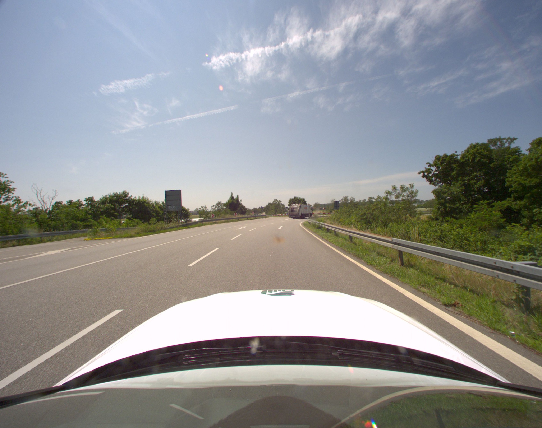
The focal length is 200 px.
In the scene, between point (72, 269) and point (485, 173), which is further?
point (485, 173)

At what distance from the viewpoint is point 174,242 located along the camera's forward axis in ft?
37.4

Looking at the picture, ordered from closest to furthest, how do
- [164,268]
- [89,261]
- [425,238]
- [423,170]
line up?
[164,268] < [89,261] < [425,238] < [423,170]

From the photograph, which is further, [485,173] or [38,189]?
[485,173]

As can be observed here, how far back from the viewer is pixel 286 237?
12.8 m

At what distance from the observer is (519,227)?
6455 mm

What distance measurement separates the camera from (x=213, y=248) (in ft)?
29.4

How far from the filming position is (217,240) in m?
11.6

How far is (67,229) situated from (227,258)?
85.6ft

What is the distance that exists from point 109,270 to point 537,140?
35613 millimetres

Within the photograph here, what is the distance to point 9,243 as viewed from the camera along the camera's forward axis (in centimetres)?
1417

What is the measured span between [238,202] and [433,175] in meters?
43.9

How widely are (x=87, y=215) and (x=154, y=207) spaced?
720 inches

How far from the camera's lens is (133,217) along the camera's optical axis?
119 feet

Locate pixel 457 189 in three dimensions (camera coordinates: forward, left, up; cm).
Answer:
(3044, -2744, 352)

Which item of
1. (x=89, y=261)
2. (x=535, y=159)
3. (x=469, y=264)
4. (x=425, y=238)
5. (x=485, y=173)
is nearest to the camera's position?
(x=469, y=264)

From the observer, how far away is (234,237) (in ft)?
43.0

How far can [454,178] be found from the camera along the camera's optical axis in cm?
3962

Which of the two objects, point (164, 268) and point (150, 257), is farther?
point (150, 257)

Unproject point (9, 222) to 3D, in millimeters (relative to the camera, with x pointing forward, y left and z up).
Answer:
(15602, 20390, -758)

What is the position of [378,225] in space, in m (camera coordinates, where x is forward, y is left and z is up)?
(15.94, -8.15, -1.01)

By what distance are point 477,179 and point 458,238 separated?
1468 inches

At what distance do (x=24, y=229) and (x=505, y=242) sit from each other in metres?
28.8
